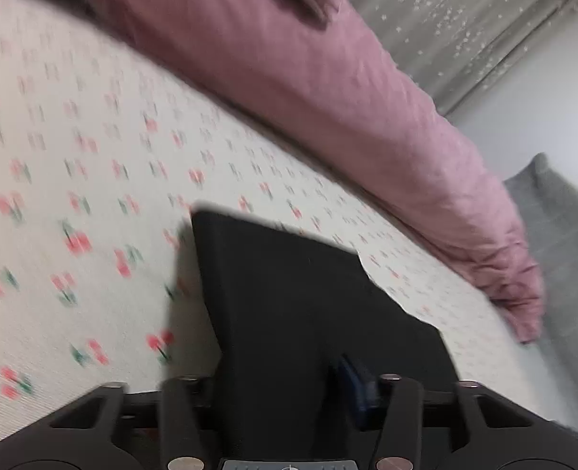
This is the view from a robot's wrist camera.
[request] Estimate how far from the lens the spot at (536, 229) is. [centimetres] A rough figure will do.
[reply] 130 centimetres
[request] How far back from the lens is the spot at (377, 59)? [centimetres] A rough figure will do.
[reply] 46 centimetres
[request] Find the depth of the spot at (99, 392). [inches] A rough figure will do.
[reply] 3 inches
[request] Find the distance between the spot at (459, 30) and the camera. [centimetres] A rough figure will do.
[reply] 184 centimetres
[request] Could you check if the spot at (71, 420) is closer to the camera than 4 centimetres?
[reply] no
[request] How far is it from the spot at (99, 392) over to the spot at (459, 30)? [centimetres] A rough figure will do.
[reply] 252 centimetres
